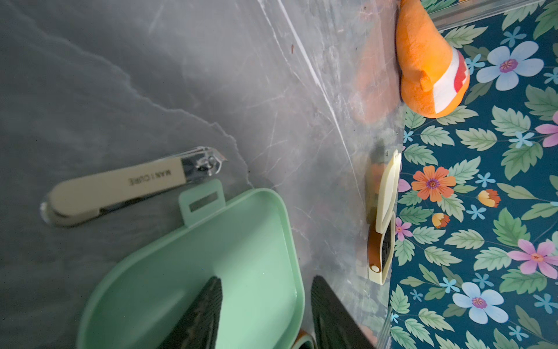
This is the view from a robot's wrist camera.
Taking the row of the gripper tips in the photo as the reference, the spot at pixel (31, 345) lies below it.
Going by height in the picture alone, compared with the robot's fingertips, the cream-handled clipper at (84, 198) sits higher.
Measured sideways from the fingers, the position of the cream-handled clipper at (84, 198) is 0.060 m to the left.
